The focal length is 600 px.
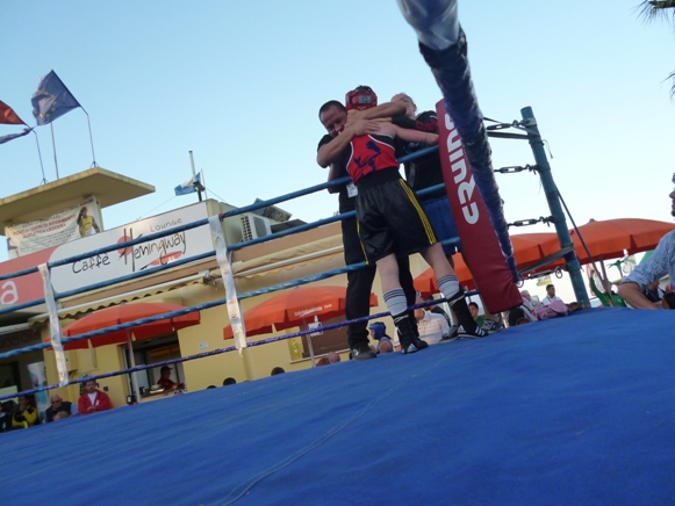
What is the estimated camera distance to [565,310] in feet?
9.91

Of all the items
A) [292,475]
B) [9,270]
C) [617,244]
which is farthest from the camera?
[9,270]

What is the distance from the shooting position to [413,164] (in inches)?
132

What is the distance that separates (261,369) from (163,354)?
465 cm

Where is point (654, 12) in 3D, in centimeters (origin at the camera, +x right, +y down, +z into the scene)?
(502, -382, 937)

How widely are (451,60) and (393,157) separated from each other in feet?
5.96

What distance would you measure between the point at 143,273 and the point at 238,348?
26.8 inches

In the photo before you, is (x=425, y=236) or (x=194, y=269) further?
(x=194, y=269)

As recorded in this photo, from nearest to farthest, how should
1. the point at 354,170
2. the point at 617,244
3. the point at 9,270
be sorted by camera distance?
the point at 354,170 → the point at 617,244 → the point at 9,270

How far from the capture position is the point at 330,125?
316cm

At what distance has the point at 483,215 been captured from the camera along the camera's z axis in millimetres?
2657

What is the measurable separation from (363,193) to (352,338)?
2.69 ft

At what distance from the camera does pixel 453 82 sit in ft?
3.98

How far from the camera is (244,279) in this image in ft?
42.9

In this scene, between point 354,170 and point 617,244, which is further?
point 617,244

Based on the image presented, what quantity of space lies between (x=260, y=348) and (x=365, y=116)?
33.1 feet

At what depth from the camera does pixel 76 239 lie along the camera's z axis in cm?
1588

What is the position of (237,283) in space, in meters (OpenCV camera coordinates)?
(-2.16, 0.67, 12.96)

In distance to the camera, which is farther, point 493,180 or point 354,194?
point 354,194

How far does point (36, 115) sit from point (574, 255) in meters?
16.8

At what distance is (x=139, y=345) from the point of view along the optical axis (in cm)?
1544

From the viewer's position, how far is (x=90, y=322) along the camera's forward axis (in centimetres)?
790

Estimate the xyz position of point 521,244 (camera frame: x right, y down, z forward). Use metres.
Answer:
(2.33, -0.11, 7.54)
